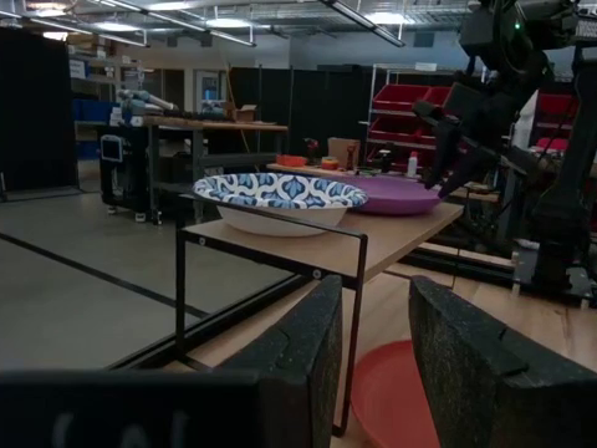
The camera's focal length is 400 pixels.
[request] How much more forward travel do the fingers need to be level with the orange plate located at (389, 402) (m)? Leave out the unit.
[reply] 0.201
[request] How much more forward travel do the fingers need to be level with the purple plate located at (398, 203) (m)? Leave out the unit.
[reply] 0.393
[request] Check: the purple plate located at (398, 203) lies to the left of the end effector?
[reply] no
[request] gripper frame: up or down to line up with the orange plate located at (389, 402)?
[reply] down
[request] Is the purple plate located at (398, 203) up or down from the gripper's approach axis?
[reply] down
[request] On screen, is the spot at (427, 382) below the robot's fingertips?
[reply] yes
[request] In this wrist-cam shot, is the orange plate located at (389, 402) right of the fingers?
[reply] yes
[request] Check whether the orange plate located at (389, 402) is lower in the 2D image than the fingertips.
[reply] yes
